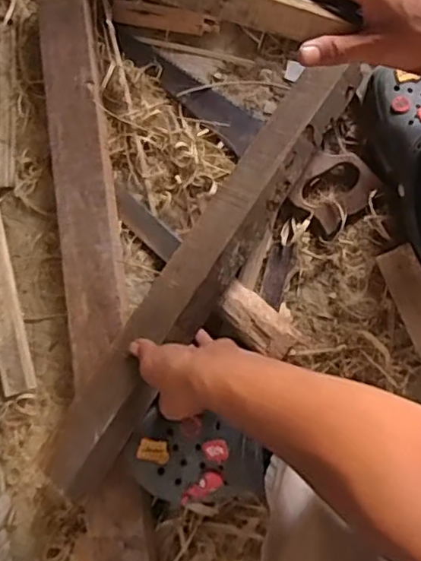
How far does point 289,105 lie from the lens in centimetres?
67.5

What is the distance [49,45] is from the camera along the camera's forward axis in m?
0.676

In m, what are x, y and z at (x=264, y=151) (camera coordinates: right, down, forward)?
(0.063, -0.150, 0.659)

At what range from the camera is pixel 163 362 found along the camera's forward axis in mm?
556

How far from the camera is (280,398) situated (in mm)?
450

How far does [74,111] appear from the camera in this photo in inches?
26.78

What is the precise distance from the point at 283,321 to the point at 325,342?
2.63 inches

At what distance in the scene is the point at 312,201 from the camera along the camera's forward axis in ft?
2.334

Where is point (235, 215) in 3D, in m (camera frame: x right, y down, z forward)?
(0.029, -0.075, 0.644)

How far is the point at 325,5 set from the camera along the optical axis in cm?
42.1

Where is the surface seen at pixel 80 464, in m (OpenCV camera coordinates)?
(-0.114, 0.158, 0.617)

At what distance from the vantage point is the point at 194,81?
2.357ft

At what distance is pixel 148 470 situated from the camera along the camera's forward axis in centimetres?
65.4

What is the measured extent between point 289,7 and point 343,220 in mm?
343

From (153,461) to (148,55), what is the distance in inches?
18.13

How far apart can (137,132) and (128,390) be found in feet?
0.961
